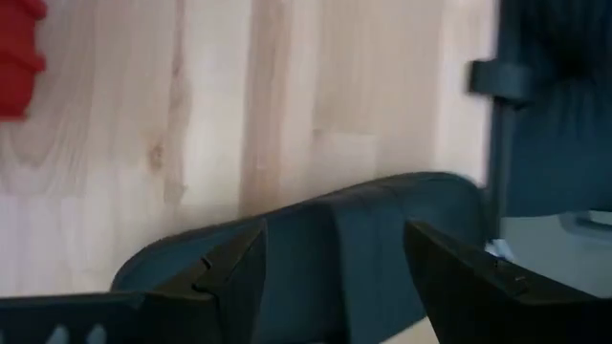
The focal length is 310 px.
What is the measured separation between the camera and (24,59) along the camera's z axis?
0.17 metres

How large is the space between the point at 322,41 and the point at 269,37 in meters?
0.04

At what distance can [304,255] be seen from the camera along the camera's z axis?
0.609 ft

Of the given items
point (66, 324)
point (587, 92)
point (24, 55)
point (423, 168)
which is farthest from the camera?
point (587, 92)

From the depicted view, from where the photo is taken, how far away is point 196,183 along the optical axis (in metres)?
0.20

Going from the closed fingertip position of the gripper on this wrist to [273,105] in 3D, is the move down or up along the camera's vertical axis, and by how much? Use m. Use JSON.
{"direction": "up", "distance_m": 0.067}

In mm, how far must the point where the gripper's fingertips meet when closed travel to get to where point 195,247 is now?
101

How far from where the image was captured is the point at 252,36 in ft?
0.69

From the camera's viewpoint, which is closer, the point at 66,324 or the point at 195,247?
the point at 66,324

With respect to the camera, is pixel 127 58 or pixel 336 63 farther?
pixel 336 63

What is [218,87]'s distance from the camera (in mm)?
206

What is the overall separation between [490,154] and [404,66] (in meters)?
0.10

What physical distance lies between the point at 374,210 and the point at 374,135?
7.0 cm

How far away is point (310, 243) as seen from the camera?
0.19m

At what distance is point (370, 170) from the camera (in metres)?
0.23

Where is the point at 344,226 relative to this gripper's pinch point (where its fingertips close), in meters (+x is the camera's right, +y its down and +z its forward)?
(0.010, 0.010, 0.065)

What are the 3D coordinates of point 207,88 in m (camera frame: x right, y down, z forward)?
(-0.067, -0.057, 0.204)

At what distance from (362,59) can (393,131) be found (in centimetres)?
5.7

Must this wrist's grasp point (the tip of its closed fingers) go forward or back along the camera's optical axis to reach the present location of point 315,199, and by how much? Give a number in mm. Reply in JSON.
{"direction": "forward", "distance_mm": 89}

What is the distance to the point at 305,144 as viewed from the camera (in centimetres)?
21.9

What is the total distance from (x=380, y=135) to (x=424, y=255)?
5.98 inches

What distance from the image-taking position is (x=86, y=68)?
18.7 cm

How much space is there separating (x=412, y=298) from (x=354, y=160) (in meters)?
0.10

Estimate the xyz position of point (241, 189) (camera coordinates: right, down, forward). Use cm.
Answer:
(-4.5, 1.0, 21.0)

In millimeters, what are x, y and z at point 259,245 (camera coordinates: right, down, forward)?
(-14, 20, 88)

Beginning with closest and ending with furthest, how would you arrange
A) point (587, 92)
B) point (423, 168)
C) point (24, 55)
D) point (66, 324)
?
point (66, 324) → point (24, 55) → point (423, 168) → point (587, 92)

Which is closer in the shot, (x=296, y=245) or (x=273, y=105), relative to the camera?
(x=296, y=245)
